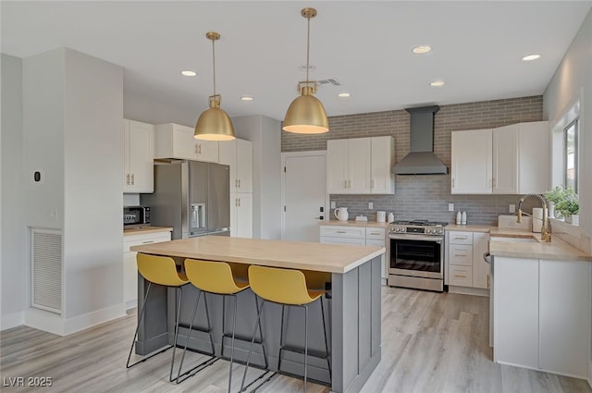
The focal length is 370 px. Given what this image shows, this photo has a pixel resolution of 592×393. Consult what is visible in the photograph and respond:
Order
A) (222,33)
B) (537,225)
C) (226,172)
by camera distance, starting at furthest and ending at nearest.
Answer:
(226,172) → (537,225) → (222,33)

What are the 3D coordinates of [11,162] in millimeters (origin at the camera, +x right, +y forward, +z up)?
(-2828, 3697, 340)

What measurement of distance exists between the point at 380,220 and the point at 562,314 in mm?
3250

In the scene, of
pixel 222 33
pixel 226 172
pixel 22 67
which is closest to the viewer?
pixel 222 33

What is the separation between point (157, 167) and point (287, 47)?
7.87 ft

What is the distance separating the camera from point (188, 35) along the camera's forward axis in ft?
10.3

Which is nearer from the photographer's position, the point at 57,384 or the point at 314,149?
the point at 57,384

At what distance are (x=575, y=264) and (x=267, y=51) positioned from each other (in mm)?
3041

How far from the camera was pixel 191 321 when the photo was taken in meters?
3.04

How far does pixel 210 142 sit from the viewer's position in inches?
214

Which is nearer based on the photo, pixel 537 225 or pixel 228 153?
pixel 537 225

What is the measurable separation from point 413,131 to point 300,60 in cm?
268

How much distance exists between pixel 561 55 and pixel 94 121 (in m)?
4.57

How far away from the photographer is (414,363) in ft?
9.52

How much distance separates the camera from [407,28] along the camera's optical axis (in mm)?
2971

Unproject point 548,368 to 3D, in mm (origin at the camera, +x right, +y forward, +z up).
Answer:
(1869, 2758, -1276)

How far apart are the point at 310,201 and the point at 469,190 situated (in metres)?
2.60

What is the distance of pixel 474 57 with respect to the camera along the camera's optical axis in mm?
3609

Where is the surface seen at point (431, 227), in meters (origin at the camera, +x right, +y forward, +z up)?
(1.85, 5.07, -0.42)

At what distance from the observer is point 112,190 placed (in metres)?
3.86

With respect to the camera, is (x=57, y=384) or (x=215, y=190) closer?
(x=57, y=384)

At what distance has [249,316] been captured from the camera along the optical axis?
9.29 feet

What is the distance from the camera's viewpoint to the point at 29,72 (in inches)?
147
